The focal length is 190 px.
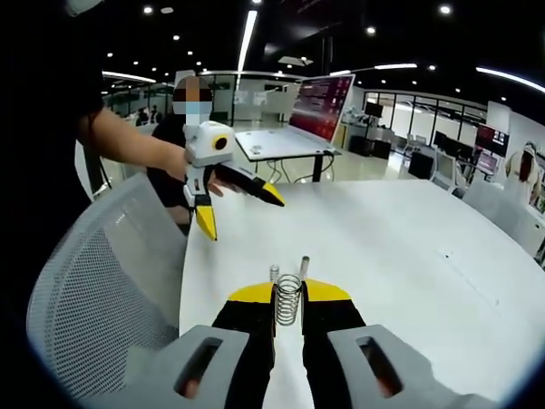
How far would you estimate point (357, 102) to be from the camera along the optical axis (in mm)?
5214

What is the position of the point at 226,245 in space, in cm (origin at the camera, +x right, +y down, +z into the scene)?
(-9.4, 8.3, 37.8)

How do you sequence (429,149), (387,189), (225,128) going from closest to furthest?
1. (225,128)
2. (387,189)
3. (429,149)

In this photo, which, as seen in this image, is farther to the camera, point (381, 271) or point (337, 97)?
point (337, 97)

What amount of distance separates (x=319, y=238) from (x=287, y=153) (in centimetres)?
23.5

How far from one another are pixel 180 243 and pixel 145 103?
602.9cm

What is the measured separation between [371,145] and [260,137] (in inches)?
192.96

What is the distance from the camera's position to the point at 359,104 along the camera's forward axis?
5248mm

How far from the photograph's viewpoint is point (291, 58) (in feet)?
14.012

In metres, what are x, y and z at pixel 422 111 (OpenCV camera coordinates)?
(4.472, -2.774, 3.997)

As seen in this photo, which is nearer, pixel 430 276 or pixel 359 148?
pixel 430 276

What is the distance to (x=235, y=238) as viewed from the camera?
0.400 m

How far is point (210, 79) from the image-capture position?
4.742 m

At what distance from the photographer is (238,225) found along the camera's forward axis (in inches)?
17.44

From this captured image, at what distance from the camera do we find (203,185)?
10.55 inches

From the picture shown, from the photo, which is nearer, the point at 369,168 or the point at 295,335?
the point at 295,335

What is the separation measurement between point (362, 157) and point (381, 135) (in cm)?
110.8

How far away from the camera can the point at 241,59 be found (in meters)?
4.308

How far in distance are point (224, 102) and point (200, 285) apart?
5.906 metres

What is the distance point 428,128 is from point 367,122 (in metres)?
2.051

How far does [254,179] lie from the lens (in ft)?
1.071

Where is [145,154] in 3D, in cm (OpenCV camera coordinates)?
(-23.6, -9.0, 29.3)

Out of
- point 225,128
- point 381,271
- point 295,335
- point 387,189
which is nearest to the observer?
point 295,335
